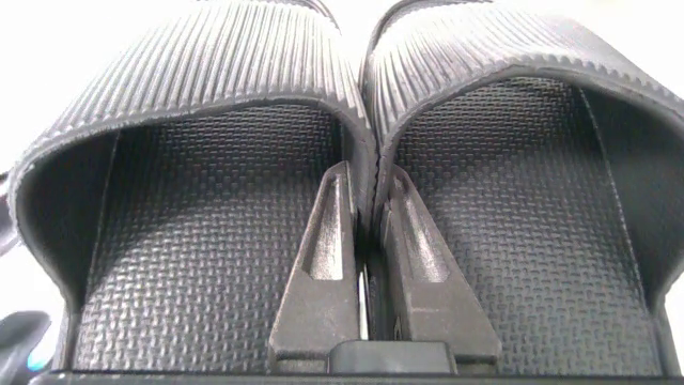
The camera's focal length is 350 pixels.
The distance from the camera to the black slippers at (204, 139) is 153 millimeters.
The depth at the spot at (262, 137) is 156 millimeters.
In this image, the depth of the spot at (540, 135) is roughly 160 millimeters.
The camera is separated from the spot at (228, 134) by 153 millimeters.
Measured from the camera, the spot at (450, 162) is 150 millimeters away.
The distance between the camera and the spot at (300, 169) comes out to 153 millimeters.
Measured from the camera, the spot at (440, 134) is 151 millimeters away.
